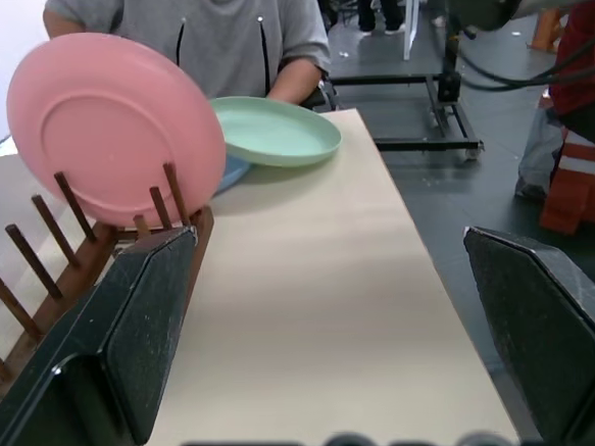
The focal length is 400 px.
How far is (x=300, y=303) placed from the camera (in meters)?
0.34

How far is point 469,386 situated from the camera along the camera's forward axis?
264mm

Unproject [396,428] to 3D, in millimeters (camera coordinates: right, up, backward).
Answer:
(62, -128, -249)

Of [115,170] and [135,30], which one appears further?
[135,30]

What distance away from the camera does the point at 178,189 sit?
1.246ft

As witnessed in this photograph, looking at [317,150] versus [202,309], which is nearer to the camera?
[202,309]

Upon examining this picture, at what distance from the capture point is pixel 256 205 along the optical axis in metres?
0.46

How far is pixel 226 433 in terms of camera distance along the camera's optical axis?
258mm

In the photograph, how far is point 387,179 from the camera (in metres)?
0.47

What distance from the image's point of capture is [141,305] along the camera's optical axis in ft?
0.23

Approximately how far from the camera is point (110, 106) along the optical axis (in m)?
0.34

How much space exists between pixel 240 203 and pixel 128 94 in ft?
0.57

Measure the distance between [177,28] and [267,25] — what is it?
0.634ft

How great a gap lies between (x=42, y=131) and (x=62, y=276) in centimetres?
13.0

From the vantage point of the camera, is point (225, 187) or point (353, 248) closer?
point (353, 248)

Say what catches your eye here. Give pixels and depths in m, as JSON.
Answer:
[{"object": "seated person", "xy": [216, 22], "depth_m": 0.846}]

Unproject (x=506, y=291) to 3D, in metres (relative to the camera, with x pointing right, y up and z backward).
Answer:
(0.045, -0.015, -0.085)

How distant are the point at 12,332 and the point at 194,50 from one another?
2.323ft
